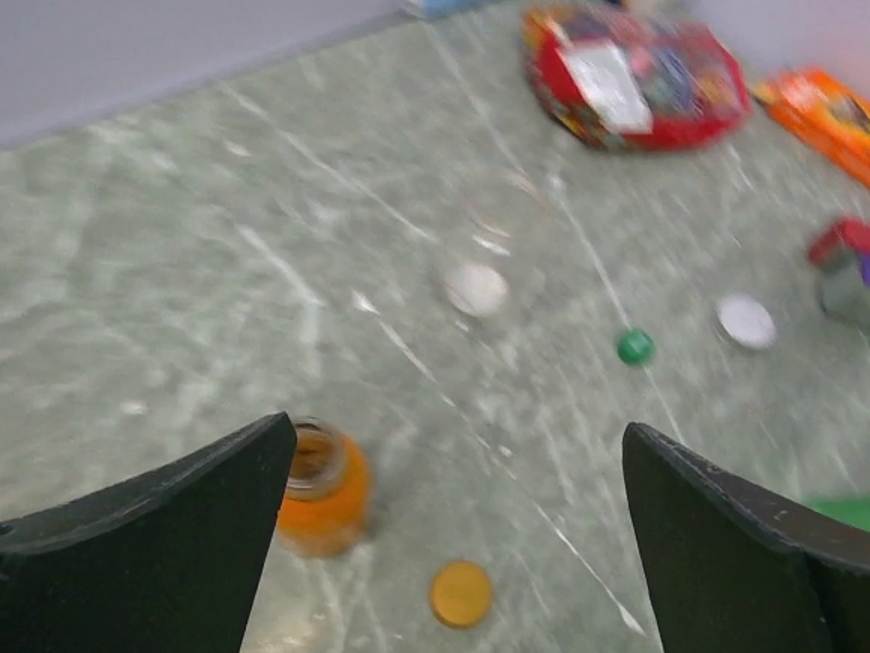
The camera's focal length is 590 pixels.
Q1. Moving the open orange bottle at <320, 491> only sideways to close the gap with the orange cap at <461, 593>, does it go right or left? Return JSON.
A1. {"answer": "right"}

Q2. Suppose the image is rotated so its right edge becomes the top edge. Would the orange cap at <461, 593> be above or below the open orange bottle at <320, 491>? Return JSON.
A2. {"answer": "above"}

Q3. If y coordinates were measured upward from the bottom edge of the photo, which of the open orange bottle at <320, 491> or the orange cap at <461, 593> would have the smaller y? Return JSON.
A3. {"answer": "the orange cap"}

